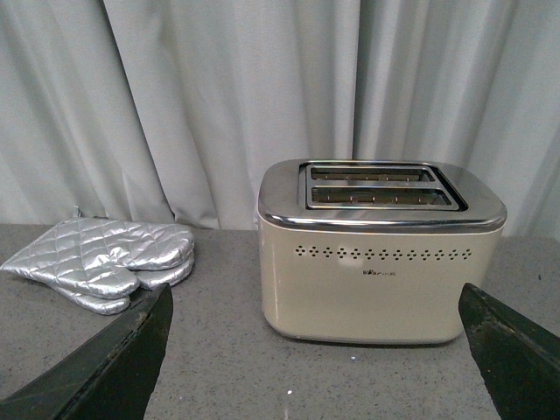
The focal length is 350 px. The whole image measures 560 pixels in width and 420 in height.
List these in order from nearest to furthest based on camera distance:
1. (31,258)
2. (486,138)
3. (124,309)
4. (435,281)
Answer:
(435,281), (124,309), (31,258), (486,138)

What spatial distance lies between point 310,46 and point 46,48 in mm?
375

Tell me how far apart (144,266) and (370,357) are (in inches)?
12.86

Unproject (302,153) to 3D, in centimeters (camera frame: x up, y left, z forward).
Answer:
(9.6, -3.4, 55.4)

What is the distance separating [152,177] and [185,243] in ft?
0.471

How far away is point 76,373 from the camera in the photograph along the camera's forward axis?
0.065 m

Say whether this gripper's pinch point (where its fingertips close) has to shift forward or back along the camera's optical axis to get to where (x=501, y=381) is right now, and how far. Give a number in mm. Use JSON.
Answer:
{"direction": "back", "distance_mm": 18}

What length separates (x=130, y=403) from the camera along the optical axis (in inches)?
3.05

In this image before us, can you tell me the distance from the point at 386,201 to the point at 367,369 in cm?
19.0

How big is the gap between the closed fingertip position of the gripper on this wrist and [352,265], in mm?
253

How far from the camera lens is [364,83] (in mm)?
521

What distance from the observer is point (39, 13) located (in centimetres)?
46.9

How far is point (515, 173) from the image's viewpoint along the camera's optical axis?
574mm

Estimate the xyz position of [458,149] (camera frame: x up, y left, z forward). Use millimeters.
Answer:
(103, -284, 551)

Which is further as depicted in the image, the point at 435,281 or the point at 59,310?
the point at 59,310

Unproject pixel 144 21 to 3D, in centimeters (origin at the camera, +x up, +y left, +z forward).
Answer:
(25.6, 18.0, 45.8)

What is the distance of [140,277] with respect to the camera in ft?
1.614

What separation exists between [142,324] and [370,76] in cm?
51.2

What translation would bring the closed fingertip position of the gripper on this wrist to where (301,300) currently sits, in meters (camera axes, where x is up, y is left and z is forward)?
(-0.071, -0.015, 0.278)

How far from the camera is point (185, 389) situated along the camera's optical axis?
370 mm

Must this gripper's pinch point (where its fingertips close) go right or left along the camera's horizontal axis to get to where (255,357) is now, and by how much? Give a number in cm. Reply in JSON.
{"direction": "left", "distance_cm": 3.8}

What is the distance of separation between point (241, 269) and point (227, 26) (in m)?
0.348

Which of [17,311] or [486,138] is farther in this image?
[486,138]

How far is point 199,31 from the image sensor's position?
486mm

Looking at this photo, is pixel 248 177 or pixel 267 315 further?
pixel 248 177

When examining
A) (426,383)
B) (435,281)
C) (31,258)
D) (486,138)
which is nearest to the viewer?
(435,281)

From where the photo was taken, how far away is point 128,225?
581mm
